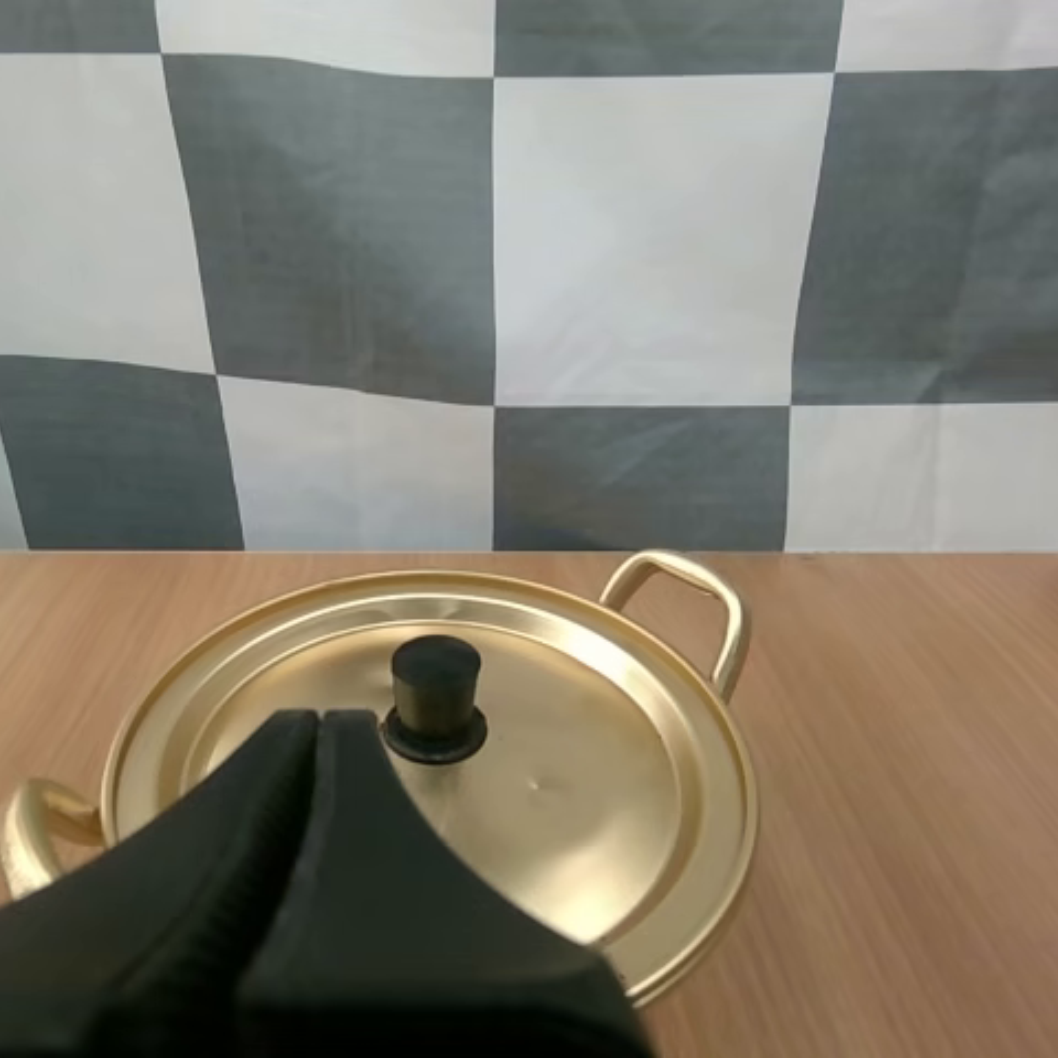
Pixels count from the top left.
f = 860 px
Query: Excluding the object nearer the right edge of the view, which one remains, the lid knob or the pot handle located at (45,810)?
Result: the pot handle
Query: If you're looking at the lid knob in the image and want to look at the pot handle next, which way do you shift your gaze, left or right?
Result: left
